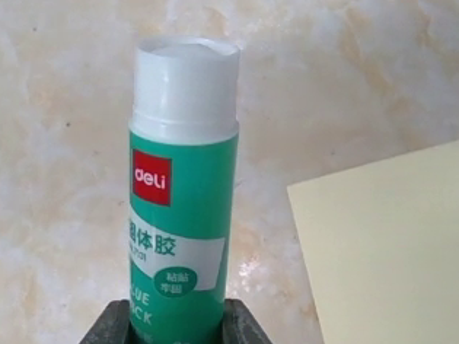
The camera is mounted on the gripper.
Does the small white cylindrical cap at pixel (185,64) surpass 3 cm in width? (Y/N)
N
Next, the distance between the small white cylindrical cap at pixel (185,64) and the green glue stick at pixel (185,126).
1.0 cm
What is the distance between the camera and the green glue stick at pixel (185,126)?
10.2 cm
